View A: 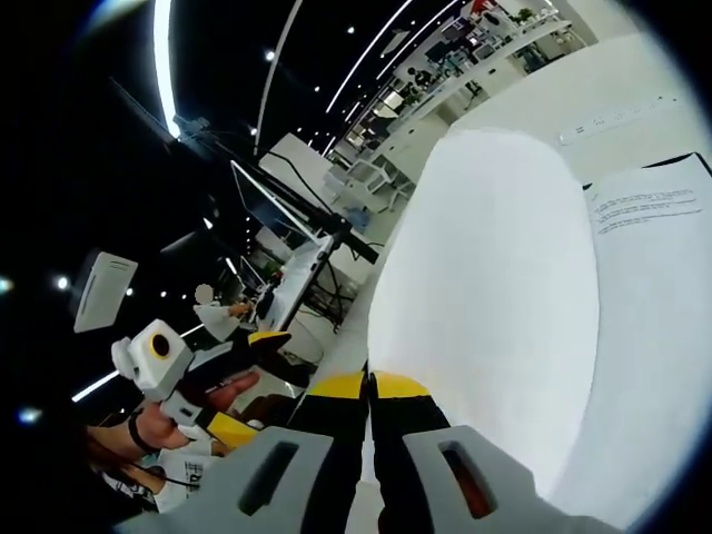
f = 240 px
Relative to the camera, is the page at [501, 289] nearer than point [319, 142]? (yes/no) Yes
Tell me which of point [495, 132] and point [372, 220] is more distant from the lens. Point [372, 220]
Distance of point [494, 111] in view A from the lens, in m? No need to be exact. 0.5 m
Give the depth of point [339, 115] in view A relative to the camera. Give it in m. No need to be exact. 4.6 m
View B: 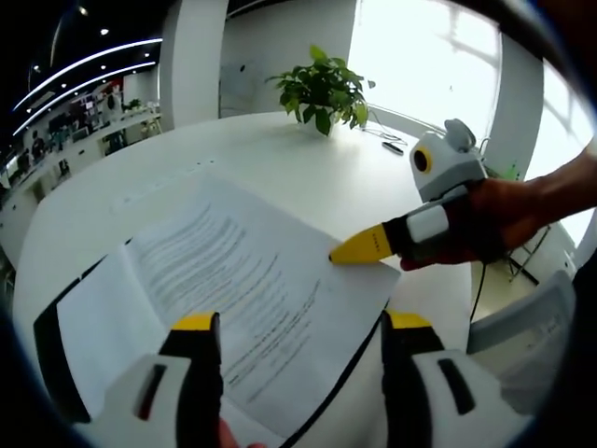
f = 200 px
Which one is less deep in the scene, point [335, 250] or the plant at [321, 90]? Point [335, 250]
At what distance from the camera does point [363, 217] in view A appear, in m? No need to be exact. 3.9 m
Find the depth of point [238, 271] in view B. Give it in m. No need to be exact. 0.2 m
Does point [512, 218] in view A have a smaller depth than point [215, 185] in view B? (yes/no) Yes
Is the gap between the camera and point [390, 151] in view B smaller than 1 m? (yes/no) Yes
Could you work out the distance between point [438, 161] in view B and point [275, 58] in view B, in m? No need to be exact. 3.0 m
